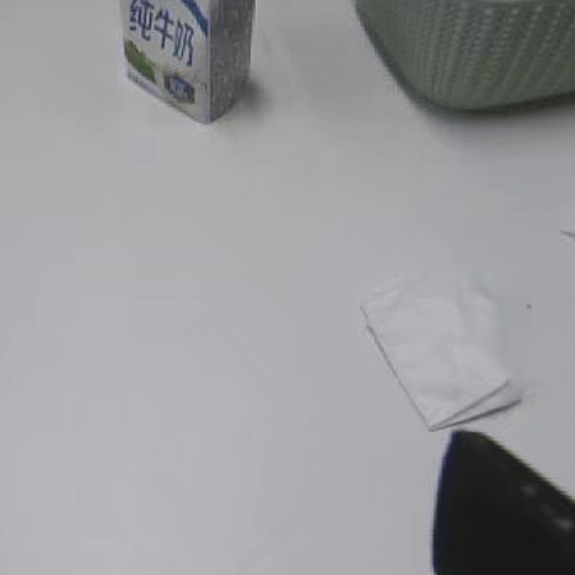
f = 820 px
Measured only along the gripper's pointing direction, how far away from the fingertips is the basket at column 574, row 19?
A) 30.8cm B) 64.3cm
Answer: A) 30.8cm
How much should the hand move in the plane at right angles to the fingers to point right at the basket?
A) 17.9cm to the left / 4.2cm down B) 17.9cm to the left / 4.2cm up C) 17.9cm to the right / 4.2cm up D) 17.9cm to the right / 4.2cm down
Answer: C) 17.9cm to the right / 4.2cm up
